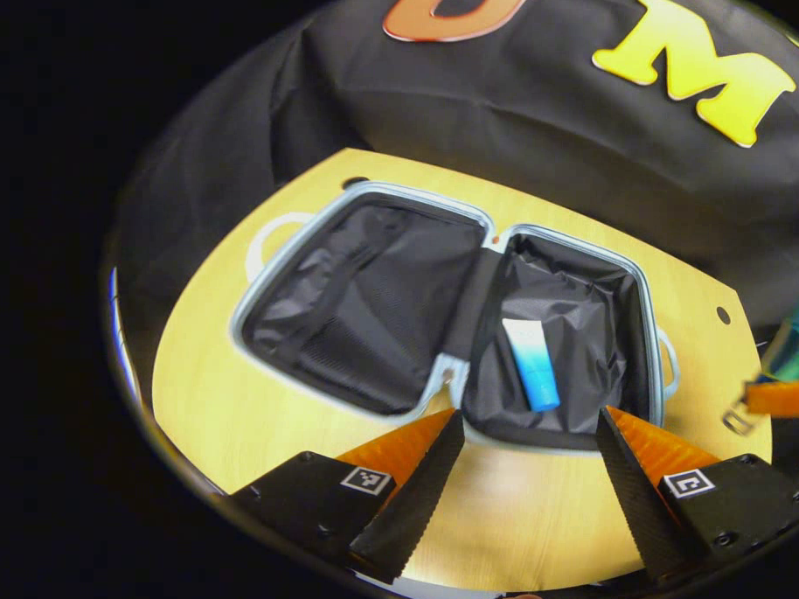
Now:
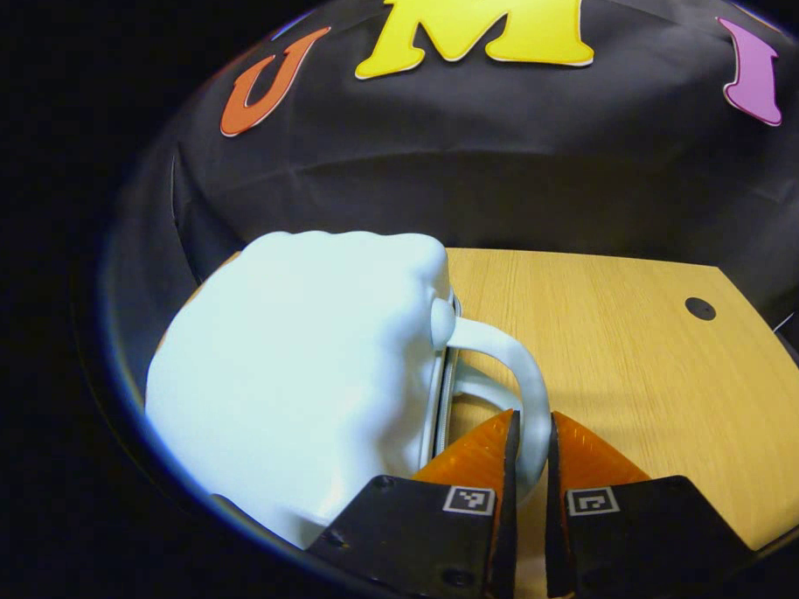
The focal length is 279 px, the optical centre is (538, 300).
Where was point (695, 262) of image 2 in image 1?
[725, 284]
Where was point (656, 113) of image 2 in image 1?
[757, 193]
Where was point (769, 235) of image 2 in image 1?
[778, 285]
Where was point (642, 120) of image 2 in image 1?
[748, 194]
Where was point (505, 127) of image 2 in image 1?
[675, 164]
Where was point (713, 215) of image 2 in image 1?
[752, 260]
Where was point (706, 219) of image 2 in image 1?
[747, 260]
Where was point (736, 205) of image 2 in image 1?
[768, 260]
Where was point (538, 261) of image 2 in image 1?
[642, 248]
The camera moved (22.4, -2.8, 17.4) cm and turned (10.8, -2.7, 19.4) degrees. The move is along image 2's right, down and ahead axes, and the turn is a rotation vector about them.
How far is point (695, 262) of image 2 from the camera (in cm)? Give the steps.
In image 1: (725, 284)
Lens distortion: too large to triangulate
Depth ~ 47.0 cm
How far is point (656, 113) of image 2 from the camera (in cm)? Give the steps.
In image 1: (757, 193)
Lens distortion: too large to triangulate
Depth ~ 27.8 cm
